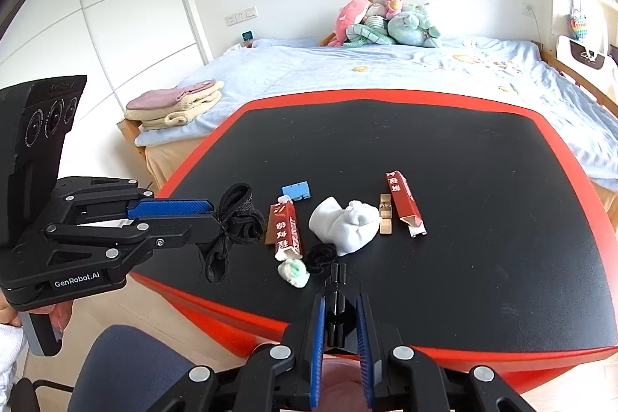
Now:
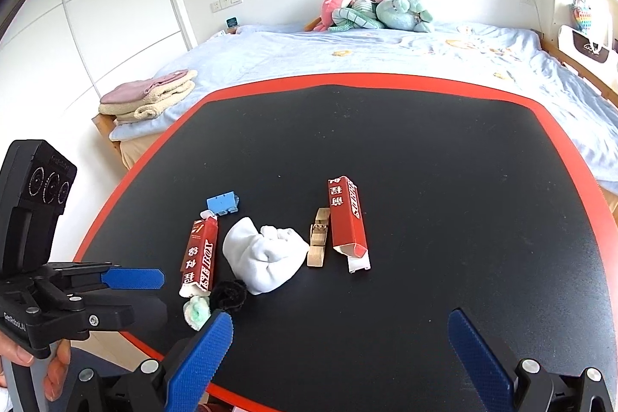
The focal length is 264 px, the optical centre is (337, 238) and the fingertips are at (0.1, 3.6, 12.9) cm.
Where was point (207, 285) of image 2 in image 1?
[299, 250]
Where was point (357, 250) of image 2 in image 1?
[416, 220]
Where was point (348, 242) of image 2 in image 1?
[410, 215]
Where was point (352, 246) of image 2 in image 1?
[413, 217]
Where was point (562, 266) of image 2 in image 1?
[565, 241]
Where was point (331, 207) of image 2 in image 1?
[392, 192]
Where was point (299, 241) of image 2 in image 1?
[378, 212]
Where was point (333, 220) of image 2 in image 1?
[395, 200]
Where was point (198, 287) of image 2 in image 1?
[292, 251]
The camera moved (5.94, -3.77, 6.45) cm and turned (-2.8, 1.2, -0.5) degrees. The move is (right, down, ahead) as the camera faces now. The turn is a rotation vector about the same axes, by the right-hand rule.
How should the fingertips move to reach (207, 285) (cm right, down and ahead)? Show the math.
In image 1: (299, 250)
Lens distortion: too large to triangulate
Depth ≈ 18.7 cm
Right of the camera ≈ -10.3 cm
Down from the camera ≈ 3.8 cm
From the fingertips = (right, down, depth) - fingertips = (-10.3, 3.8, 18.7) - (0.1, 3.6, 12.9) = (-10.4, 0.2, 5.8) cm
Would closing now pinch that exact spot? no
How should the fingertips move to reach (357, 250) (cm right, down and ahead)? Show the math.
In image 1: (416, 220)
Lens distortion: small
With the camera's turn undone = (416, 220) rotated by (2.8, -1.2, 0.5) degrees = (411, 208)
Parallax in x = 411 - 357 = 54 px
Pixels from centre = 411 - 337 = 74 px
Depth = (focal length · move right - pixels from centre · move ahead) / parallax = (264 · 5.94 - 74 · 6.45) / 54 = (1568.16 - 477.3) / 54 = 1090.86 / 54 = 20.2 cm
Right of the camera = (x - centre x) · depth / focal length = (357 - 337) · 20.2 / 264 = 1.5 cm
Down from the camera = (y - centre y) · depth / focal length = (250 - 238) · 20.2 / 264 = 0.9 cm
From the fingertips = (right, down, depth) - fingertips = (1.5, 0.9, 20.2) - (0.1, 3.6, 12.9) = (1.4, -2.7, 7.3) cm
Would closing now pinch that exact spot? no
